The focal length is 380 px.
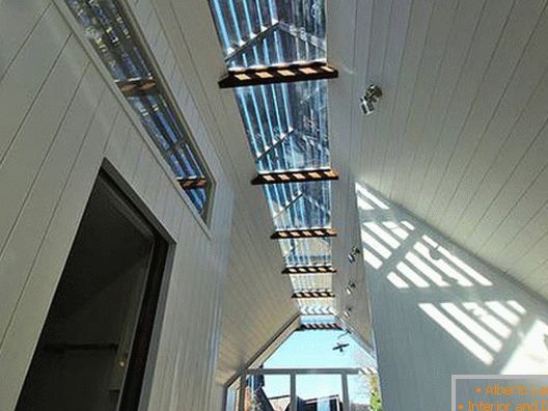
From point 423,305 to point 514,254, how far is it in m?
0.69

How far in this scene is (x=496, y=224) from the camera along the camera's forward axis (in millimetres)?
2415

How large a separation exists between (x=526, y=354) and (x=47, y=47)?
10.1 feet

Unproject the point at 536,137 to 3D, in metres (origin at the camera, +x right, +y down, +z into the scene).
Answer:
(1.22, -0.32, 1.74)

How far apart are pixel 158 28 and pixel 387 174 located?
2.00 m

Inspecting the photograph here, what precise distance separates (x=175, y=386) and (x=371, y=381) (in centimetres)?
712

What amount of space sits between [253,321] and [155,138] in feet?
17.4

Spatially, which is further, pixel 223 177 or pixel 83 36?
pixel 223 177

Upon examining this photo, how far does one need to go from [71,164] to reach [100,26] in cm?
73

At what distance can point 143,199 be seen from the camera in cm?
184

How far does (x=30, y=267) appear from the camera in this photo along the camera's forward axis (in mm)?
1114

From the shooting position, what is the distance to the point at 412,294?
2.81 metres

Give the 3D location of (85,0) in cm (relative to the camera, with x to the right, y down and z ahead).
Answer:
(-78, -85, 157)

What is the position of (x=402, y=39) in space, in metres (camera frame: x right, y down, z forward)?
(0.69, -0.89, 2.02)

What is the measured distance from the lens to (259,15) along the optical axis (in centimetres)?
263

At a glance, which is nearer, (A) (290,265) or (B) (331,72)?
(B) (331,72)

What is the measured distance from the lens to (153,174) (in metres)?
1.95

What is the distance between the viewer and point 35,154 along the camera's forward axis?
1.17 m

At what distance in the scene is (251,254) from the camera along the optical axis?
5.11m

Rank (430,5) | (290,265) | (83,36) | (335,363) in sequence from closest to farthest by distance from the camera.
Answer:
(83,36) → (430,5) → (290,265) → (335,363)

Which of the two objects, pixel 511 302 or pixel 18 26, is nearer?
pixel 18 26

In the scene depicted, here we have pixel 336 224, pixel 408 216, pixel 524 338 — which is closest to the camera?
pixel 524 338

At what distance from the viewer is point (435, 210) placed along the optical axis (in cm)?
286
